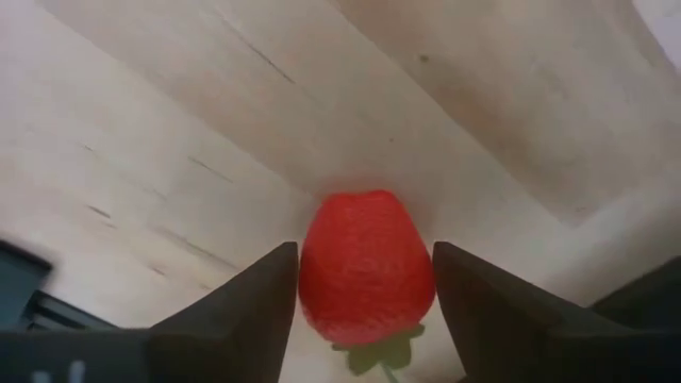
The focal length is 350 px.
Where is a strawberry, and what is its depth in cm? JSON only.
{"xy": [367, 282], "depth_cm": 9.1}
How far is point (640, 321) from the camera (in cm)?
12.2
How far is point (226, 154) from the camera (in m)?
0.105
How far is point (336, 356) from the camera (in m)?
0.155
